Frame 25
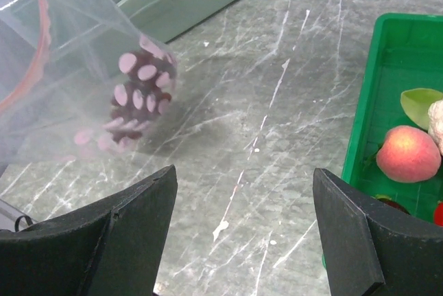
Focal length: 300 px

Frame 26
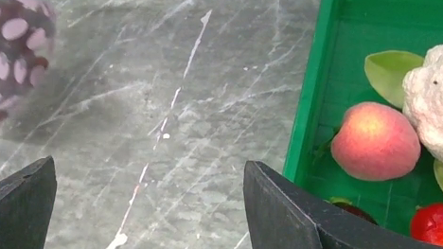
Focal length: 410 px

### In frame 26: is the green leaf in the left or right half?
right

